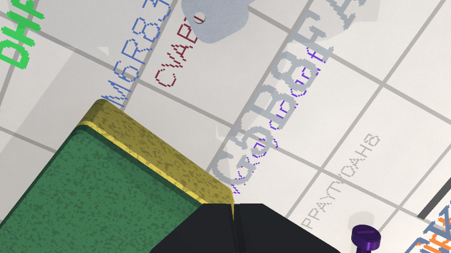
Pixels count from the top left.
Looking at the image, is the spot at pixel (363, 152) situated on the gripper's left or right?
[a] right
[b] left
a
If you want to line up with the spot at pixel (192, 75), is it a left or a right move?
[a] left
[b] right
a
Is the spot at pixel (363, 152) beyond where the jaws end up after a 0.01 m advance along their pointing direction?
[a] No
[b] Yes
b
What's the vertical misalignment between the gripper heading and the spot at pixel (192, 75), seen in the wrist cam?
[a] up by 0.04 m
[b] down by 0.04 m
a
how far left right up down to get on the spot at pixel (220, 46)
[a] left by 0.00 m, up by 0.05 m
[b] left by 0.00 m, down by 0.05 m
a
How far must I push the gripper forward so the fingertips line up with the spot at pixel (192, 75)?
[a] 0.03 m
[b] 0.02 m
a
